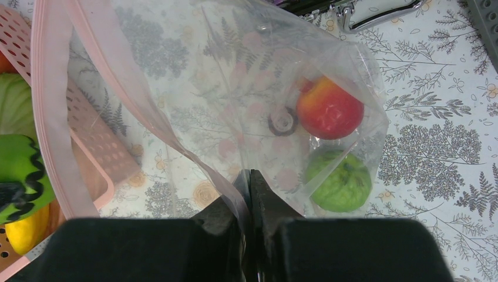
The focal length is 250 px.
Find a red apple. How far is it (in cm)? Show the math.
Position in the image: (327, 108)
Edges: (300, 92), (353, 130)
Span in pixels = √((353 - 300)² + (130 - 92)²) = 65 px
True span ≈ 7.6 cm
Distance from the camera = focal length · true span / span in pixels = 250 · 7.6 / 65 = 29.2 cm
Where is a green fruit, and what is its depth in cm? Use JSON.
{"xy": [340, 185], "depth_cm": 27.7}
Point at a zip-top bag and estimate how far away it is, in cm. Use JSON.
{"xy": [235, 76], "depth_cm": 33.0}
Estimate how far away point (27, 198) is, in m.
0.23
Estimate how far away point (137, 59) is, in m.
0.34
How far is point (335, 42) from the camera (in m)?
0.31
